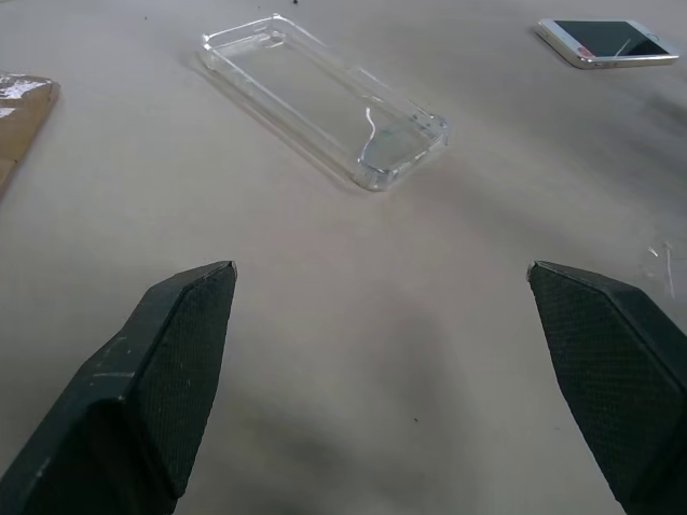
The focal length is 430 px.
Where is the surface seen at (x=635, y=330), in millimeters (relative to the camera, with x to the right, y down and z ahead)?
(45, 11, 65)

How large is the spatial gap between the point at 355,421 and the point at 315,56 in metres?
0.198

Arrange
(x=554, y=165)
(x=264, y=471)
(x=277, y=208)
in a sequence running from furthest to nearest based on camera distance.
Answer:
(x=554, y=165) → (x=277, y=208) → (x=264, y=471)

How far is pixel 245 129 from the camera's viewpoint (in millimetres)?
189

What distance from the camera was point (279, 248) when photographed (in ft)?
0.480

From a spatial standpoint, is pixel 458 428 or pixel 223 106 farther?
pixel 223 106

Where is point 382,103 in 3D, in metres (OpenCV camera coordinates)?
(0.020, -0.080, 0.220)

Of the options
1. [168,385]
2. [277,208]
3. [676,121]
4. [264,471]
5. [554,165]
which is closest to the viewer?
[168,385]

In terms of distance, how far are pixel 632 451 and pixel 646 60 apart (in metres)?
0.357

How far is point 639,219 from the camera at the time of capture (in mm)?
202

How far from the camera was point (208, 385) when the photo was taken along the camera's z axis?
0.267 ft

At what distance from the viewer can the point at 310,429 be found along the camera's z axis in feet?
0.359

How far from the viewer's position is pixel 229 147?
0.584ft

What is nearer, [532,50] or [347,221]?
[347,221]

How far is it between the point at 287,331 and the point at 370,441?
38 mm

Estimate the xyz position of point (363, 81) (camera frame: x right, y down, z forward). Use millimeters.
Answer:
(11, -95, 229)

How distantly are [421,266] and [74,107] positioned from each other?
151 millimetres

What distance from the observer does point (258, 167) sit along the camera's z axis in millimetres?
174

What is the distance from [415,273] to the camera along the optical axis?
155 millimetres

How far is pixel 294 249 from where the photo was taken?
147 mm

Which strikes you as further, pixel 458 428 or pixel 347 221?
pixel 347 221

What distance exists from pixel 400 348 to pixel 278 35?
196 mm
